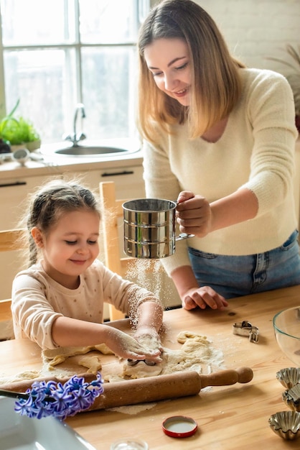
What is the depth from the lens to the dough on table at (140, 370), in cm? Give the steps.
Opposite edges: (122, 370), (162, 370)
Real span parallel to the image plane ≈ 7.8 cm
Apparent span = 162 - 122 = 40 px
Focal length ≈ 620 px
Distance = focal length * real span / apparent span = 620 * 7.8 / 40 = 120.9 cm
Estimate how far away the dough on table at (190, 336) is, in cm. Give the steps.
Opposite edges: (177, 339), (206, 336)
Real span parallel to the image plane ≈ 6.6 cm
Apparent span = sqrt((206 - 177)^2 + (339 - 336)^2) = 29 px
Distance = focal length * real span / apparent span = 620 * 6.6 / 29 = 141.1 cm
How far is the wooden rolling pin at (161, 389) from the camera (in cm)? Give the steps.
Opposite edges: (96, 398), (253, 375)
Real span parallel to the image plane ≈ 28.5 cm
Apparent span = sqrt((253 - 96)^2 + (398 - 375)^2) = 159 px
Distance = focal length * real span / apparent span = 620 * 28.5 / 159 = 111.1 cm
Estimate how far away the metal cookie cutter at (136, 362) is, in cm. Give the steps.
Opposite edges: (127, 362), (156, 363)
Real span parallel to the image plane ≈ 5.8 cm
Apparent span = sqrt((156 - 127)^2 + (363 - 362)^2) = 29 px
Distance = focal length * real span / apparent span = 620 * 5.8 / 29 = 124.0 cm
